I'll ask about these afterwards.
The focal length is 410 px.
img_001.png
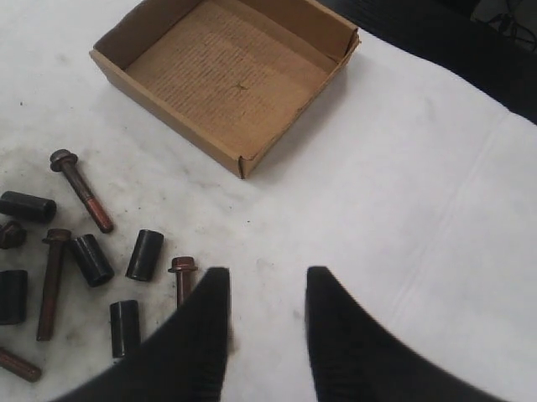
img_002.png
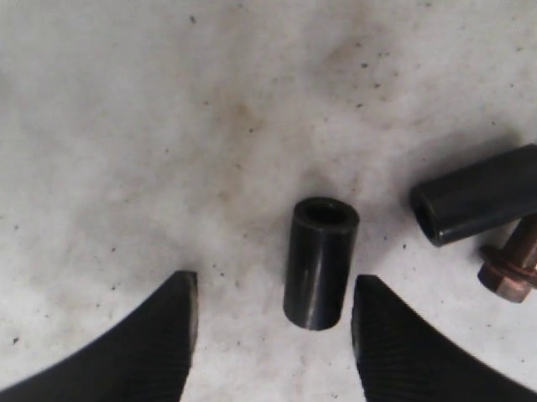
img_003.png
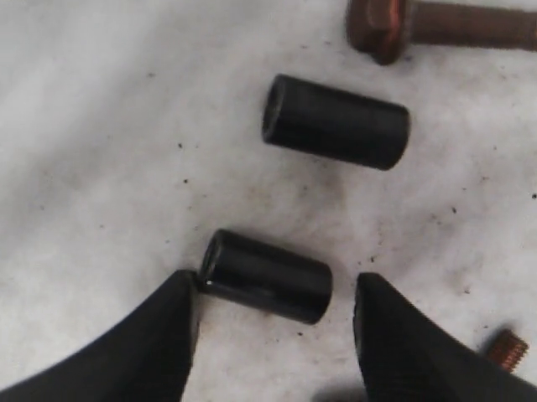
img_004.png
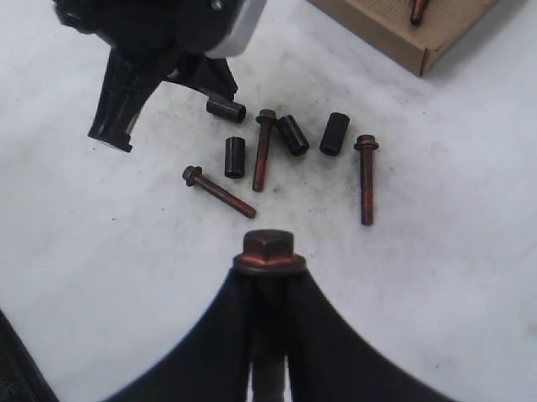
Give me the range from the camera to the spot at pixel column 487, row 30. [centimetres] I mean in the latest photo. 36.9 centimeters
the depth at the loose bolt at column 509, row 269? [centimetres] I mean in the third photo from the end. 12.0 centimeters
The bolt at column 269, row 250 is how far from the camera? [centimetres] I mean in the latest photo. 10.6 centimeters
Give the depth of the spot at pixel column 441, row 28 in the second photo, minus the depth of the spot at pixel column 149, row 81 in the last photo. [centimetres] -15.0 centimeters
